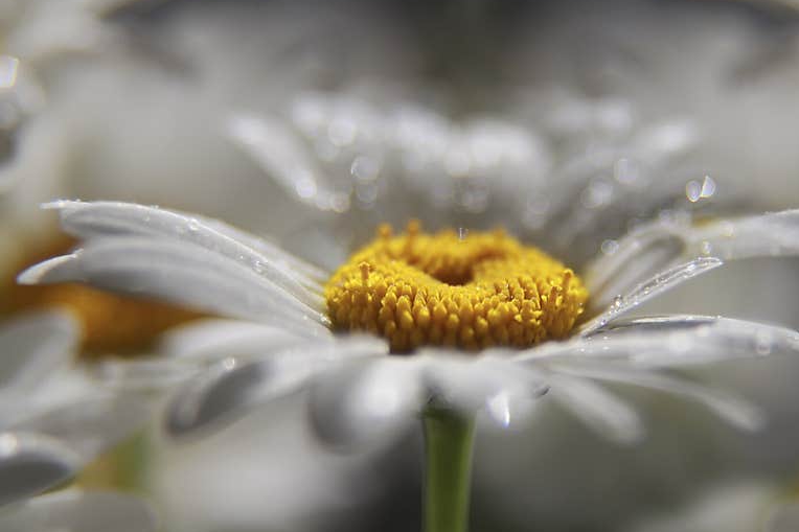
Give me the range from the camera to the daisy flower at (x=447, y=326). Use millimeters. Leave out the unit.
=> 115
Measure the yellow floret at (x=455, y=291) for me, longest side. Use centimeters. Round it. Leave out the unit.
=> 2
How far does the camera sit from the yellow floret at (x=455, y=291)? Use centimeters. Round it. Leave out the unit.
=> 12
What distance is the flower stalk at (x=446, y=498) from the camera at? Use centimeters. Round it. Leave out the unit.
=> 11
